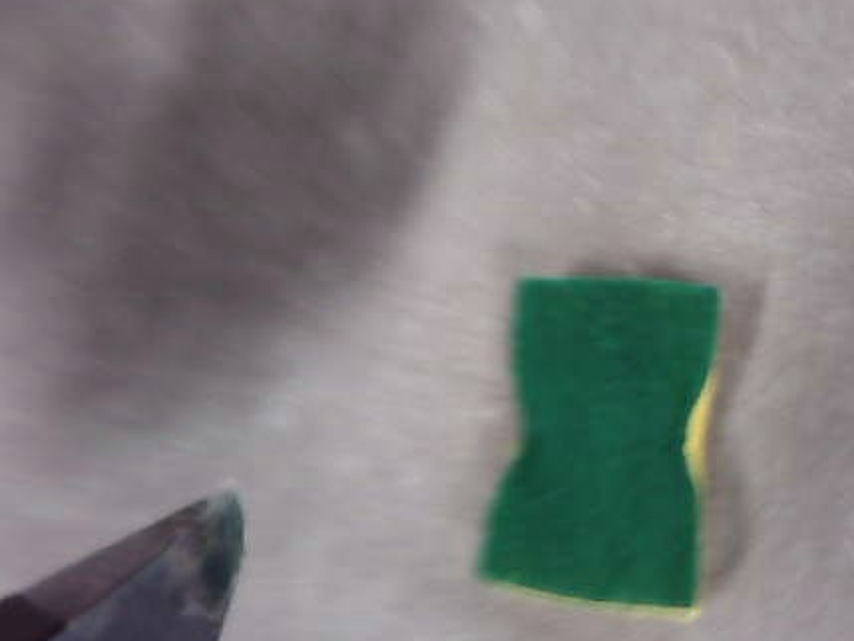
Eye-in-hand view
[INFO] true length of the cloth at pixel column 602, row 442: 10.0 centimeters.
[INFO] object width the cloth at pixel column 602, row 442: 6.0 centimeters.
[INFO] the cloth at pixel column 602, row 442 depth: 27.3 centimeters.
